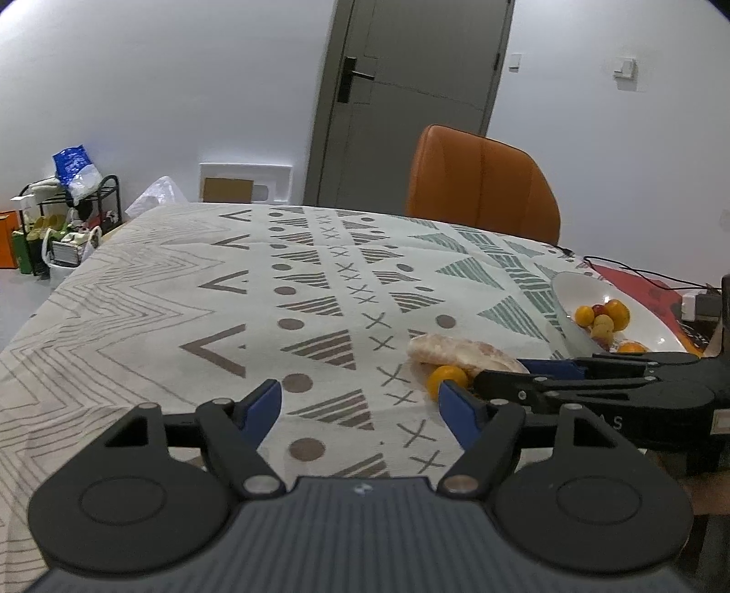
farther one between the point at column 260, row 117 and the point at column 548, row 369: The point at column 260, row 117
Distance (the point at column 141, row 283, the point at column 260, row 117): 141.2cm
the point at column 288, row 110 vs the point at column 132, row 369 depth delta: 118.2cm
extra depth of the point at column 457, row 21 over the point at column 141, row 283: 94.7cm
